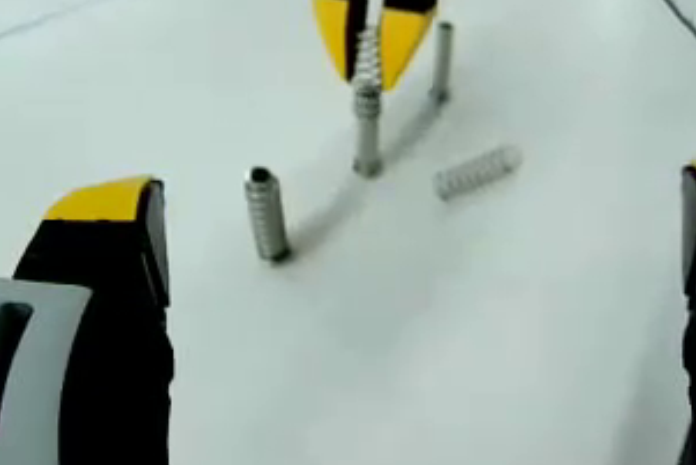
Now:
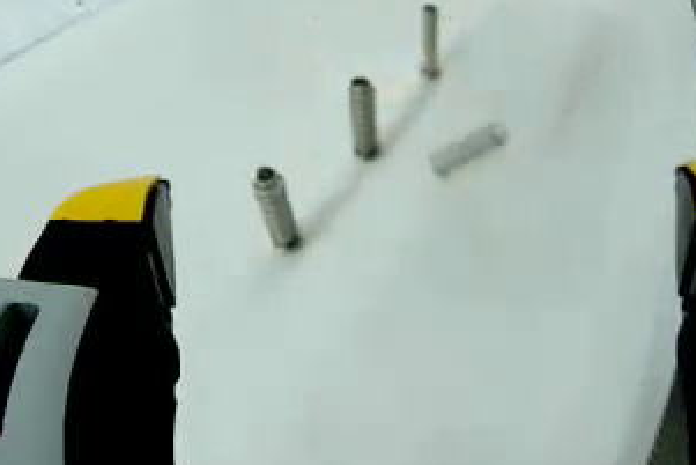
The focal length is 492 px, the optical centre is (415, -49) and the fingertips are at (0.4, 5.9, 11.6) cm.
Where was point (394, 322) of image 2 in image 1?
[388, 346]
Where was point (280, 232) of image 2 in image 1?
[269, 243]
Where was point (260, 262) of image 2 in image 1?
[246, 270]
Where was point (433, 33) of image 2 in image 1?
[446, 52]
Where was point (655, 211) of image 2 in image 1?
[663, 232]
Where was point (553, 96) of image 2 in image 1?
[565, 126]
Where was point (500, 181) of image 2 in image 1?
[508, 209]
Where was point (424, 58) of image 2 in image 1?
[434, 77]
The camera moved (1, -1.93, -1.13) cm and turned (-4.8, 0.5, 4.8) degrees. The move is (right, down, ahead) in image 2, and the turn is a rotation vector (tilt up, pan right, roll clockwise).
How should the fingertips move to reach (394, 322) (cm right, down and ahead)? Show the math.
Match in image 1: (388, 346)
Lens distortion: too large to triangulate
Depth ≈ 18.2 cm
Right of the camera ≈ -1.0 cm
Down from the camera ≈ 17.4 cm
From the fingertips = (right, down, depth) − fingertips = (-1.0, 17.4, 18.2) − (0.4, 5.9, 11.6) = (-1.4, 11.5, 6.6) cm
Between the fingers? no
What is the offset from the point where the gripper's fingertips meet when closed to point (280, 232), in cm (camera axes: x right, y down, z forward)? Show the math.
Match in image 1: (269, 243)
Lens distortion: significant, but it mostly cancels in the depth
Without the rotation = (269, 243) rotated by (4.8, -0.5, -4.8) degrees = (293, 201)
Shift in y = 201 − 232 = -31 px
Pixels from centre = 201 − (-49) = 250 px
Depth = (focal length × move down − pixels from centre × move ahead) / shift = (492 × (-1.93) − 250 × (-1.13)) / (-31) = (-949.56 − (-282.5)) / (-31) = -667.06 / (-31) = 21.5 cm
Right of the camera ≈ -6.9 cm
Down from the camera ≈ 14.3 cm
From the fingertips = (right, down, depth) − fingertips = (-6.9, 14.3, 21.5) − (0.4, 5.9, 11.6) = (-7.3, 8.4, 9.9) cm
Between the fingers? no
